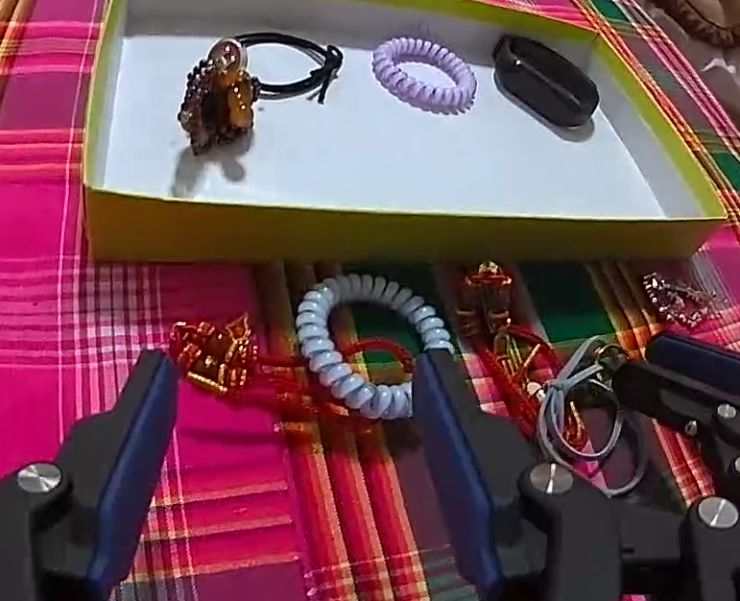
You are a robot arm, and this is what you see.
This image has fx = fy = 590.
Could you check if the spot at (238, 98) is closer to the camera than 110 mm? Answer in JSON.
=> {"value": false}
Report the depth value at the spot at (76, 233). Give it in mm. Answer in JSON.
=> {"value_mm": 180}
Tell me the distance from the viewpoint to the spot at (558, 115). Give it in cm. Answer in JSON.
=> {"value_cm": 29.4}
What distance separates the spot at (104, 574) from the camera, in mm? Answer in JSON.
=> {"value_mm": 68}
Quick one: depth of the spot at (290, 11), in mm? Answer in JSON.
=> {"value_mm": 267}
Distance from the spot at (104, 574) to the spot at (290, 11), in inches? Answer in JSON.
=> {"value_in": 10.6}
